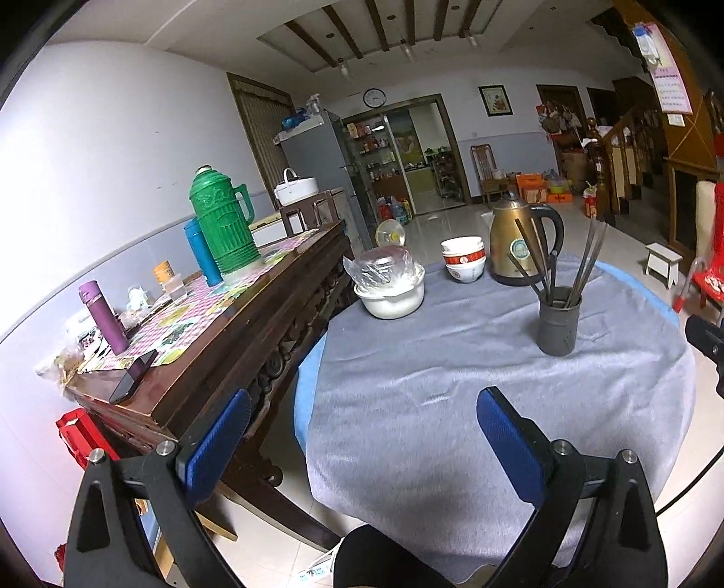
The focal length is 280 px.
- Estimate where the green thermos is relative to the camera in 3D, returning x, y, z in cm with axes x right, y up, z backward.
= (-35.9, 22.0, -63.2)
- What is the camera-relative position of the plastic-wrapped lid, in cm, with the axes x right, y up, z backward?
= (6.5, 5.0, -63.4)
